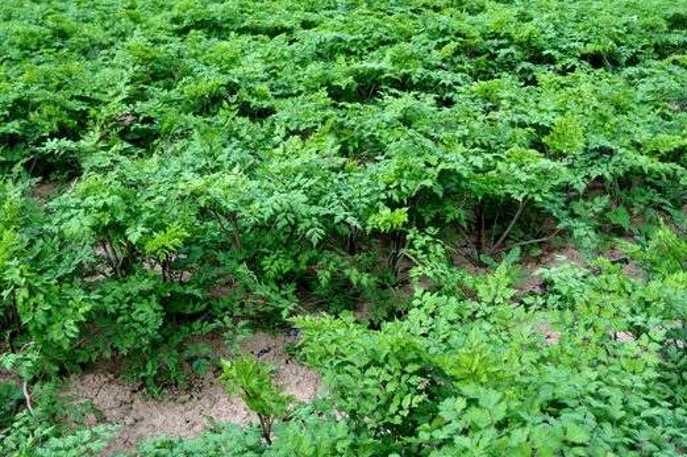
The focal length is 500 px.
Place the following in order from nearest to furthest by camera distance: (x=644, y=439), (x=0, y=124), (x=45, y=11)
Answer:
(x=644, y=439), (x=0, y=124), (x=45, y=11)

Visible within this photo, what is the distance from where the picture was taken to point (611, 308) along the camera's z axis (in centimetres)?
294

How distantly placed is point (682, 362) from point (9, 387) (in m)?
4.46

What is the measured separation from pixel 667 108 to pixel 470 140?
334 centimetres

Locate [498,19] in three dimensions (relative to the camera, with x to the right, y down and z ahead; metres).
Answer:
(2.73, -3.69, 8.64)

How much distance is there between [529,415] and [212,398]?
255 cm

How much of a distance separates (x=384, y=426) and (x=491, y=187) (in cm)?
259

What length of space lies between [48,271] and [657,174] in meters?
5.78

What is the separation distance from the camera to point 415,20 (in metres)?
9.40

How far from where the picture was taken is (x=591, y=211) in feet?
16.6

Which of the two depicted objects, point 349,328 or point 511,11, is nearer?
point 349,328

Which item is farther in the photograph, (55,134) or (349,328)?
(55,134)

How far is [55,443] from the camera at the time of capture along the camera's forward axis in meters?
2.70

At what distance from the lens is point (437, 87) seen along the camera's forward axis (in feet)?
23.9

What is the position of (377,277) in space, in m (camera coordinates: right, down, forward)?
(0.31, 0.45, 4.54)

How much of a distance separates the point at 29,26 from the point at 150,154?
4958 mm

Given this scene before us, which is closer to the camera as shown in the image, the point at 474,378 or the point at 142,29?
the point at 474,378

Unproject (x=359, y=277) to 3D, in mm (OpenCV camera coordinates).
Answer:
(145, 415, 4238)

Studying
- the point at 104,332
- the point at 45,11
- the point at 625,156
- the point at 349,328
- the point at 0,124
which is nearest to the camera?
the point at 349,328

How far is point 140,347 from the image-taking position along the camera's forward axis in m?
3.91

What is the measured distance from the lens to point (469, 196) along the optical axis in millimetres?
5089

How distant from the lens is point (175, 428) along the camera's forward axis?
366 cm

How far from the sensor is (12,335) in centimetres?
416
